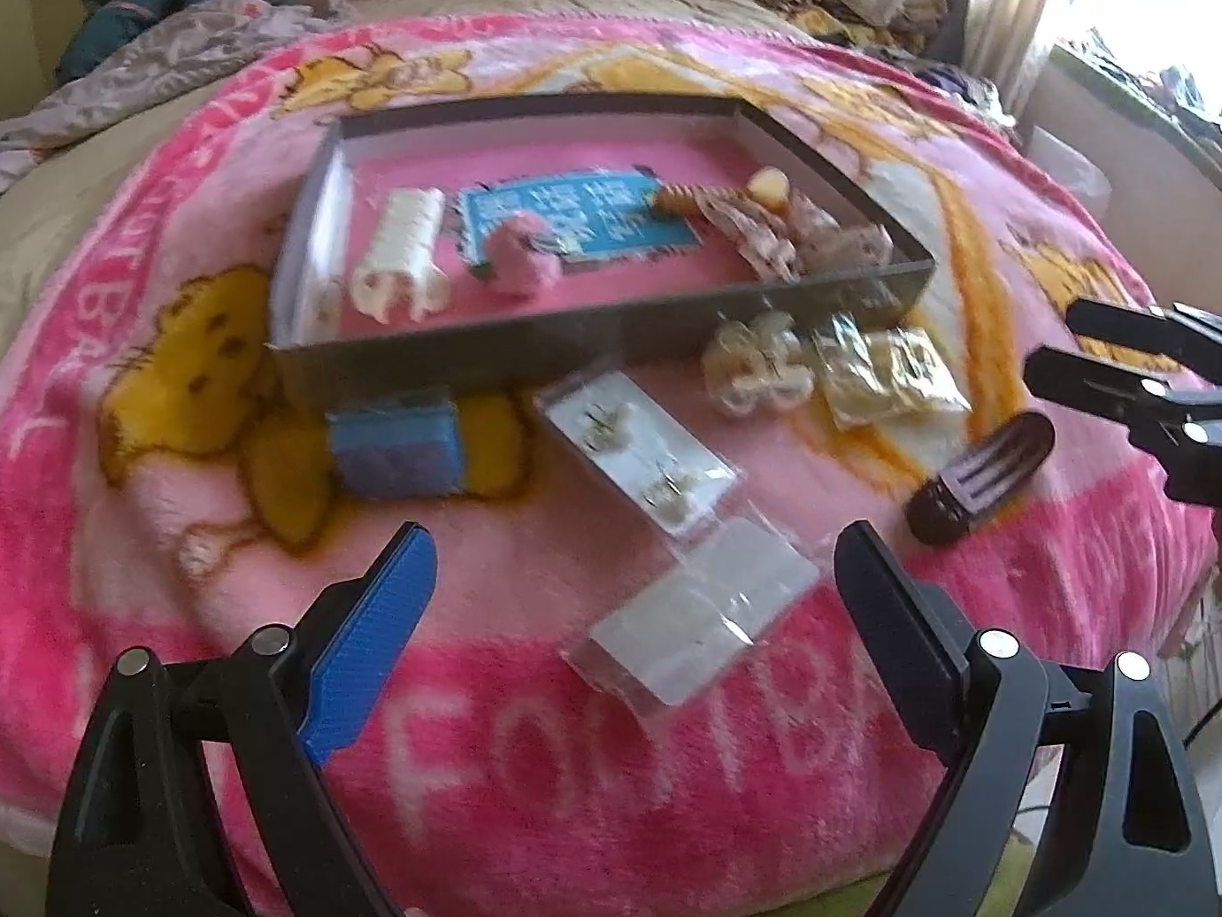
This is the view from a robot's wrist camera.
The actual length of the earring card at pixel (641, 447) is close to 7.0 cm.
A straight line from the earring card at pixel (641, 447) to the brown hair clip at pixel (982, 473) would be 16.0 cm long.
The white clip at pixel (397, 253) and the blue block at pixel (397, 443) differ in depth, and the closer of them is the blue block.
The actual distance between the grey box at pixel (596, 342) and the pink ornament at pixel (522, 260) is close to 5.0 cm.
